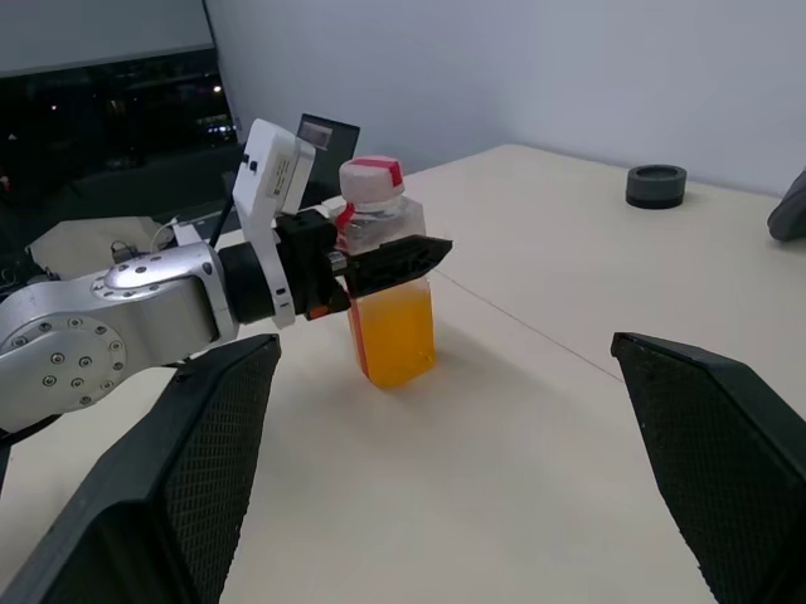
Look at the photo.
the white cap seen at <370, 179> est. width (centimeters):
3.7
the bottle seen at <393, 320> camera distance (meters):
0.345
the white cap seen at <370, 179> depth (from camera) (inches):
11.5
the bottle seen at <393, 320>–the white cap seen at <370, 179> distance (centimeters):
10.1
